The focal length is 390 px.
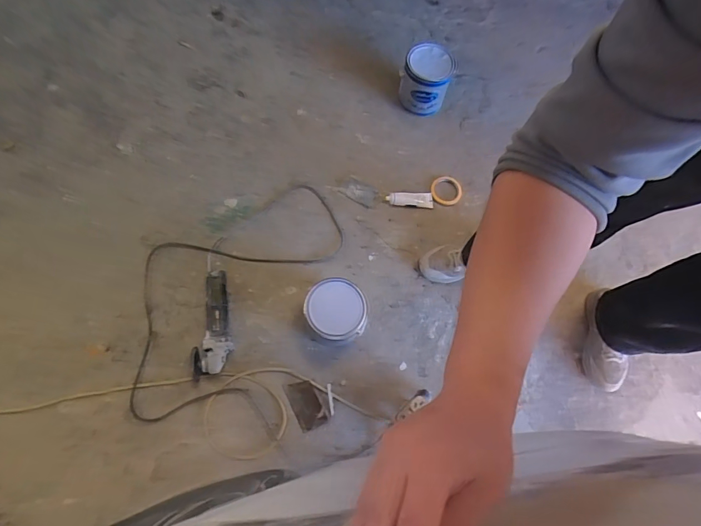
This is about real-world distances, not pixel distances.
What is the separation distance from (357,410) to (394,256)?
1.492ft

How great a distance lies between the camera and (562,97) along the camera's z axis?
309mm

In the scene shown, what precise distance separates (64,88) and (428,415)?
64.03 inches

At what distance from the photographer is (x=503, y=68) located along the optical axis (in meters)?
1.447

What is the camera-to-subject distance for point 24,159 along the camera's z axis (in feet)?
4.013

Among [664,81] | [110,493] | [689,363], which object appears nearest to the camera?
[664,81]

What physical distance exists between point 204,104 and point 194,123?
81 mm

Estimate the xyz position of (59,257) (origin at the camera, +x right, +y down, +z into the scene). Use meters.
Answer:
(-0.853, -0.016, 1.131)

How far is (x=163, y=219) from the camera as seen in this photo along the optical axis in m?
1.179

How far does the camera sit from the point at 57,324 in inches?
42.11

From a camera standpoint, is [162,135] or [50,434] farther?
[162,135]

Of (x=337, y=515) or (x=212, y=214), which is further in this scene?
(x=212, y=214)

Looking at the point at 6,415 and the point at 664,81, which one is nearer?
the point at 664,81

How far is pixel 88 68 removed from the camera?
1335mm

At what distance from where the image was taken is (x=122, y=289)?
1114 mm

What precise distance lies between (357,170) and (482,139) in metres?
0.450

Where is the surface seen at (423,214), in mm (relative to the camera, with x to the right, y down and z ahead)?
(232, -155, 1226)

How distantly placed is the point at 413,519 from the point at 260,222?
3.452ft

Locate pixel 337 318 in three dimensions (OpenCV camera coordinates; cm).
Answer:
(-3.2, 13.8, 95.1)

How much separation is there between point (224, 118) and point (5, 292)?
81.9 cm

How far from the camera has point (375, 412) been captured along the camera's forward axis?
1.041 metres

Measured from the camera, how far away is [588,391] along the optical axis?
3.593ft

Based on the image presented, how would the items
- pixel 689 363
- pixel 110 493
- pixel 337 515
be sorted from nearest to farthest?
pixel 337 515 → pixel 110 493 → pixel 689 363
